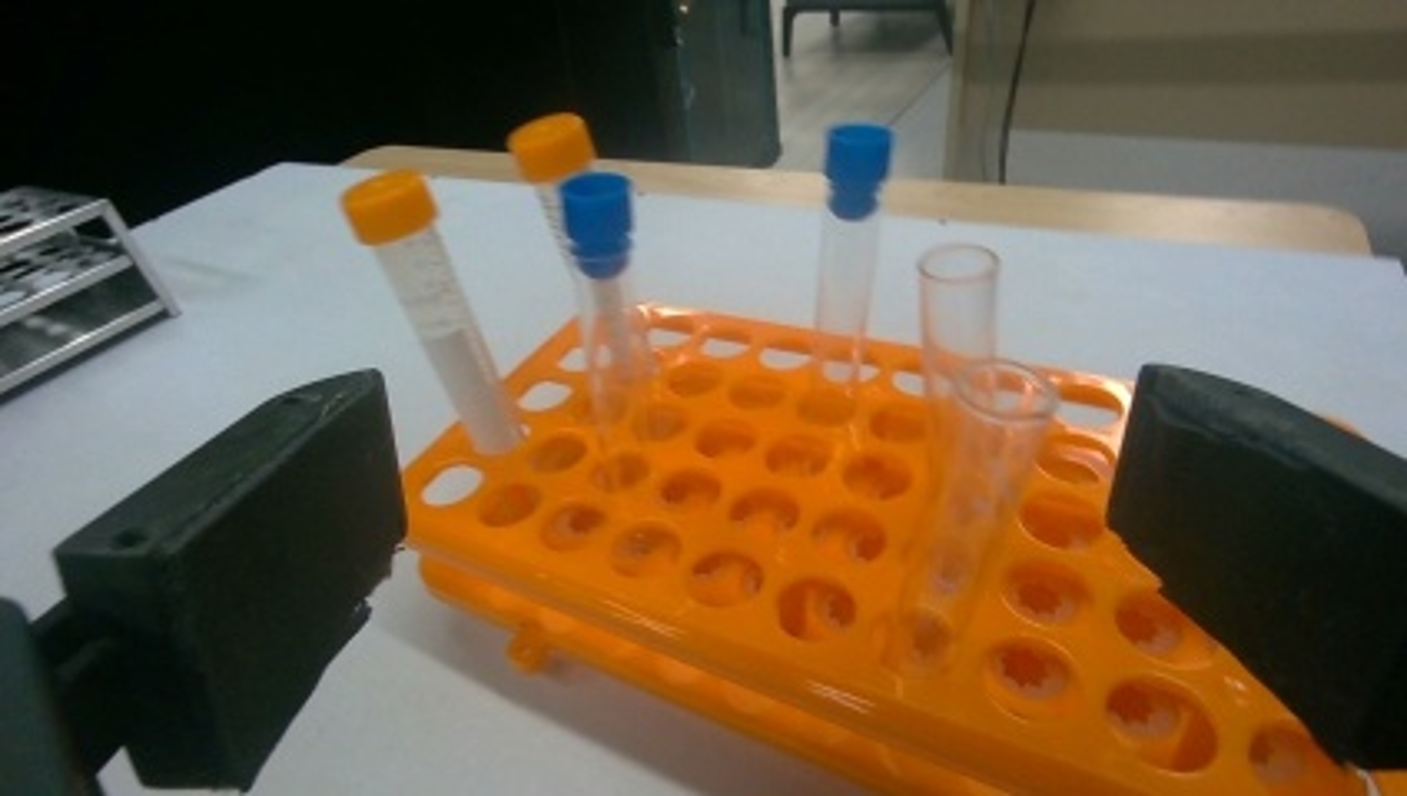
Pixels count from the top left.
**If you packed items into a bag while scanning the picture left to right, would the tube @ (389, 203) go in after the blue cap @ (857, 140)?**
no

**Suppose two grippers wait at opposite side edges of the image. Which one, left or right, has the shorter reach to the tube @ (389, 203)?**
left

